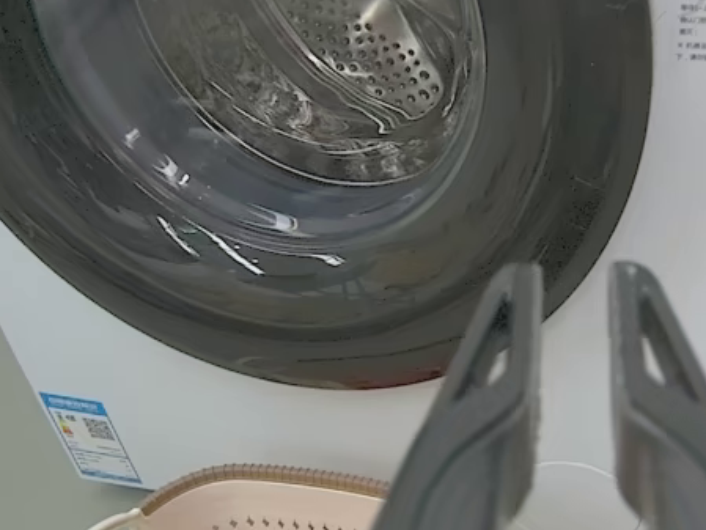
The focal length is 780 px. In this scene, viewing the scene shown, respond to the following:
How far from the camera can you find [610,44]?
0.37m

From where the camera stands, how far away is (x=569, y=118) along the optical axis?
40.6 centimetres

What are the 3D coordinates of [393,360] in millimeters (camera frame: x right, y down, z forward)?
(28, 66, 550)

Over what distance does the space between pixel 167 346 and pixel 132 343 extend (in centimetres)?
3.3

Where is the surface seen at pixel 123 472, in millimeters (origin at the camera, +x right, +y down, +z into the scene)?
(-212, 198, 826)

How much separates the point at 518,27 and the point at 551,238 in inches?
4.85

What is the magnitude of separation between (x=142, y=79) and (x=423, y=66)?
0.696 feet

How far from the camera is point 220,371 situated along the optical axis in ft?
2.25

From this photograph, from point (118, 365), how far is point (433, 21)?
415 millimetres

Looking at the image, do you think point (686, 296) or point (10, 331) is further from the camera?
point (10, 331)

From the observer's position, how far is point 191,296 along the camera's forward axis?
1.995 feet

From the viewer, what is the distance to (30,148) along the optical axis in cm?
59.4

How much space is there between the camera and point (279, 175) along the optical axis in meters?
0.62

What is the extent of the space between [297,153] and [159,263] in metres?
0.12

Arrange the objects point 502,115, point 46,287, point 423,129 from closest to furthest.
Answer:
point 502,115
point 423,129
point 46,287

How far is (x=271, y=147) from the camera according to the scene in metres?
0.60

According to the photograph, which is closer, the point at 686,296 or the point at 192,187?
the point at 686,296

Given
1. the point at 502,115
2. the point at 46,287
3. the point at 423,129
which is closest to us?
the point at 502,115

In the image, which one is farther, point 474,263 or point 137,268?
point 137,268

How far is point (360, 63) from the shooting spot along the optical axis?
1.756 feet

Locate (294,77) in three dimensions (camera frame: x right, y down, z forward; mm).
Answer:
(-39, -130, 562)

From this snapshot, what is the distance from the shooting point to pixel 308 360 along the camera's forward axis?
58.9cm

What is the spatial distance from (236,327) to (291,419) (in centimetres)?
12.2
